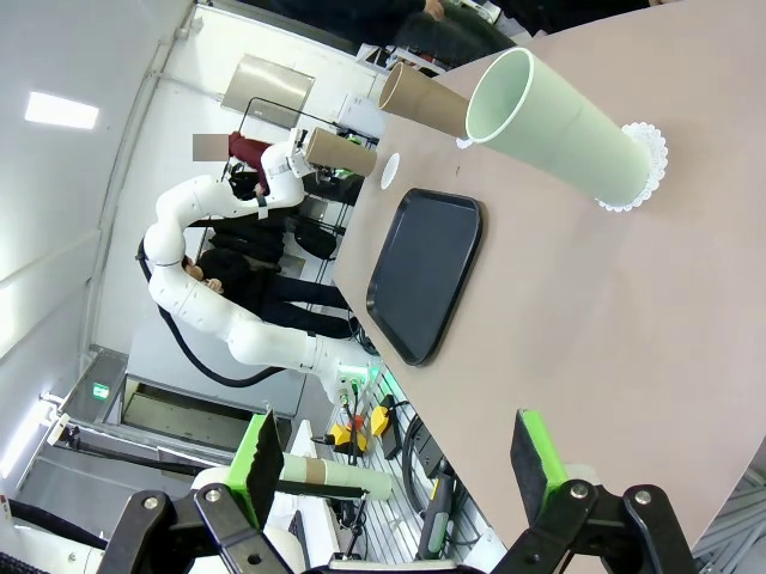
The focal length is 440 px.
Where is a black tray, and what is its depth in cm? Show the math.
Location: (435, 233)
Endpoints: (393, 345), (450, 195)
Size in pixels = sqrt((450 - 393)**2 + (345 - 195)**2) = 160 px
Actual size ~ 26.3 cm
Distance = focal length * actual size / size in pixels = 440 * 26.3 / 160 = 72.3 cm
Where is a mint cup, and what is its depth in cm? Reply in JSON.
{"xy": [528, 114], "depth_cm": 27.6}
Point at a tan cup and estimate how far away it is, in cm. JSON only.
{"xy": [411, 96], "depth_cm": 61.3}
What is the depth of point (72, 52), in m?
1.89
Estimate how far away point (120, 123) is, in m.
3.20
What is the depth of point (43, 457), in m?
2.50
